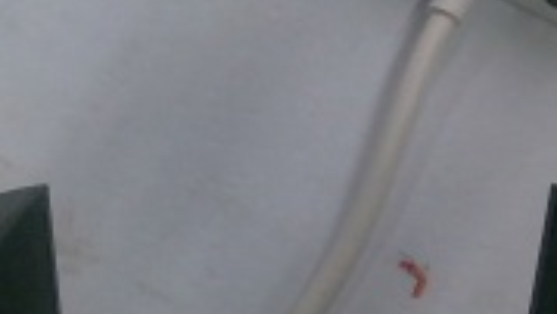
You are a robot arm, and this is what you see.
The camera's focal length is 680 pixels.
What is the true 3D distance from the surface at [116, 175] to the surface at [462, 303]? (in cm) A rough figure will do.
Looks like 11 centimetres.

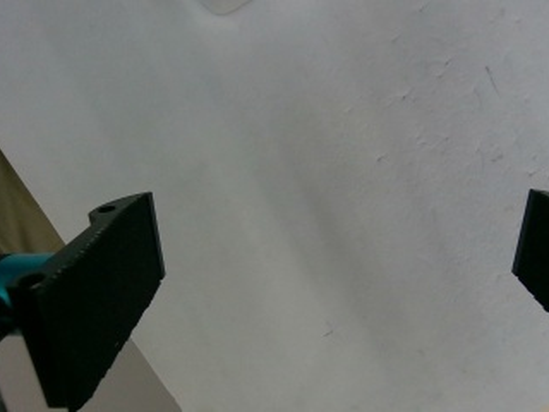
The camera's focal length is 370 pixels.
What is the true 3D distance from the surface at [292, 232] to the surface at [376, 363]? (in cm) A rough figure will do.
Looks like 9 centimetres.

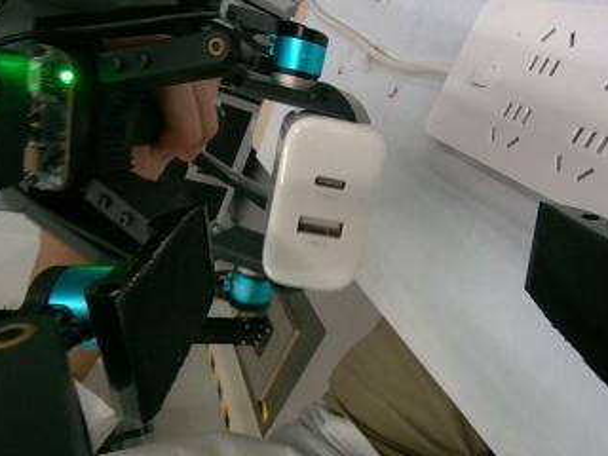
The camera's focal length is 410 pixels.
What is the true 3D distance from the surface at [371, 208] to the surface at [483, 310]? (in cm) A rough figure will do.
Looks like 16 centimetres.

